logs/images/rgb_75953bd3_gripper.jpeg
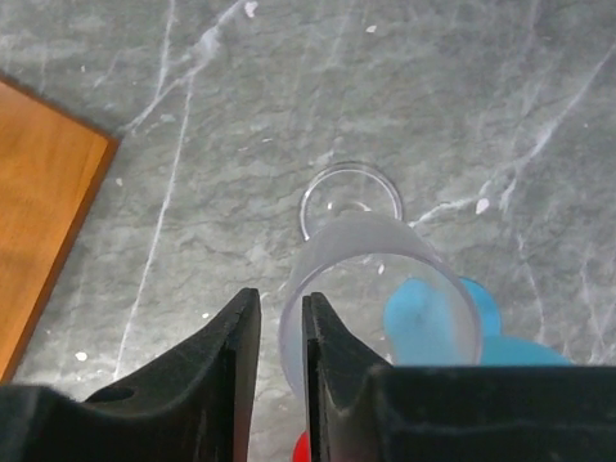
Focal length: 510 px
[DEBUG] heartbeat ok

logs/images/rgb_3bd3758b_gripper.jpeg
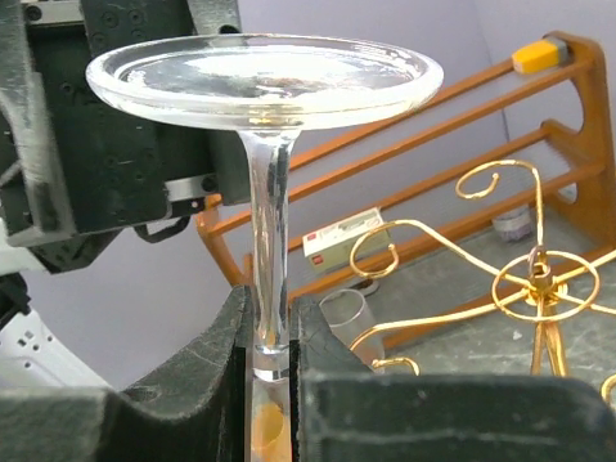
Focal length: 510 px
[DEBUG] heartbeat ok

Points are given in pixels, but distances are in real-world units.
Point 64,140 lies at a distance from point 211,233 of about 39.4 cm.
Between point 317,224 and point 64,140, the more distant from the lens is point 317,224.
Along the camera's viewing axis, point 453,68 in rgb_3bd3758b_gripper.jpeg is 88.5 cm out.
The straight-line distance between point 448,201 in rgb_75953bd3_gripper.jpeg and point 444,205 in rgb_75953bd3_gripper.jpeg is 0.4 cm.
